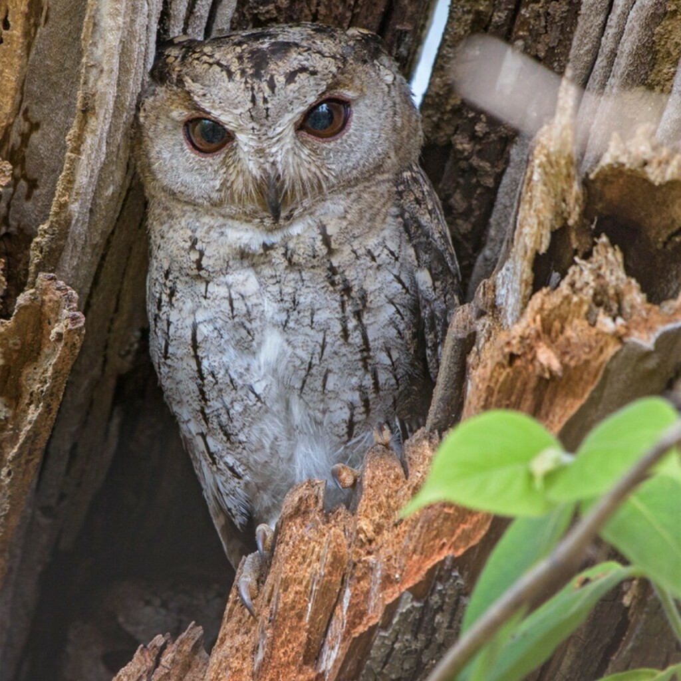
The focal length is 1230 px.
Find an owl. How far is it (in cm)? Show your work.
Pixel: (288, 257)
Opposite edges: (235, 564), (284, 28)
Size in pixels = sqrt((284 - 235)^2 + (564 - 28)^2) = 538 px
Physical size: about 20.5 cm
Distance from the camera = focal length * physical size / size in pixels = 1230 * 20.5 / 538 = 46.9 cm
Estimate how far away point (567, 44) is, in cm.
46.7
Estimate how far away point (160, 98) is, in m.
0.467
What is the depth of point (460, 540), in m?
0.345
